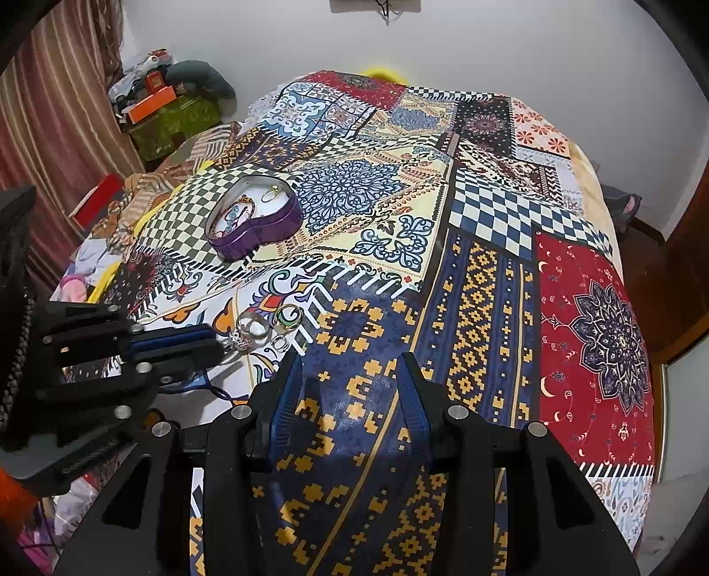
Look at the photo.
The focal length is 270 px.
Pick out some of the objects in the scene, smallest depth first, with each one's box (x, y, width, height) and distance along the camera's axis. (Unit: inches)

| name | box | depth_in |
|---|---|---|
| silver ring | [220, 329, 35, 36] | 6.5 |
| silver ring | [236, 311, 36, 28] | 7.0 |
| purple heart-shaped box | [205, 175, 98, 86] | 9.9 |
| orange box | [128, 86, 48, 38] | 35.7 |
| green box | [128, 95, 93, 67] | 43.6 |

